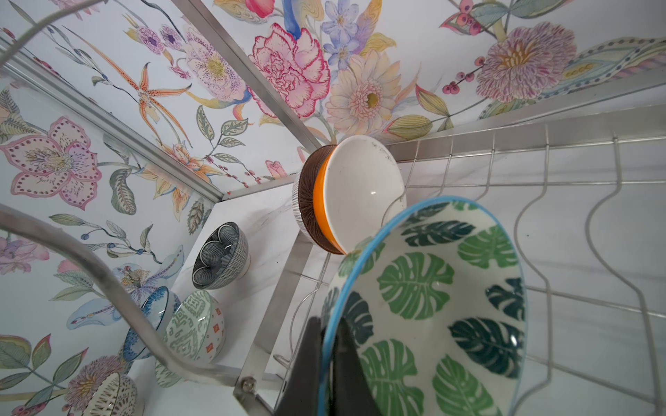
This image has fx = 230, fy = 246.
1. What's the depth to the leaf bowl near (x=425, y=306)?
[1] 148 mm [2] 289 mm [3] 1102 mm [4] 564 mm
1
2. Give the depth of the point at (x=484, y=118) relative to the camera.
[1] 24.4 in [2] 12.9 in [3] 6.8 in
2
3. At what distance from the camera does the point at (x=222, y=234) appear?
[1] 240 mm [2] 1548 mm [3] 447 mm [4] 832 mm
3
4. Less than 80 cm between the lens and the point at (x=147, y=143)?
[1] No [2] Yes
2
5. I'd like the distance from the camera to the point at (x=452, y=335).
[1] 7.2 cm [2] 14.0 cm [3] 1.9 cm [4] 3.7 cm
2
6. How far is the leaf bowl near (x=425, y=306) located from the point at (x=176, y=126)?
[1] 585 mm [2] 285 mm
1
